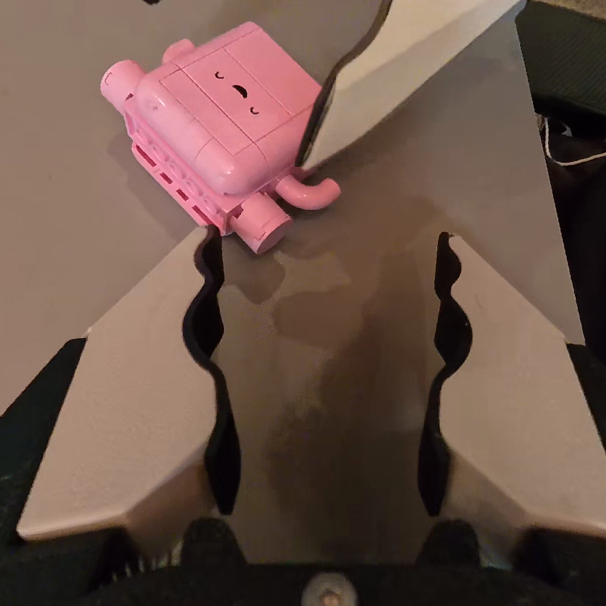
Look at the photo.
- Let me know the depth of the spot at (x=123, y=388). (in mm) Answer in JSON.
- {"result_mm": 84}
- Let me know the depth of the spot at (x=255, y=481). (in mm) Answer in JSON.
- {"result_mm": 147}
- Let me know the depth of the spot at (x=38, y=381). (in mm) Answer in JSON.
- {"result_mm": 87}
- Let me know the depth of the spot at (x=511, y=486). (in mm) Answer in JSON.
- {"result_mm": 65}
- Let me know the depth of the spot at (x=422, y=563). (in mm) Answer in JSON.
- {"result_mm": 59}
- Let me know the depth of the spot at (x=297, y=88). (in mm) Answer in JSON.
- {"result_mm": 147}
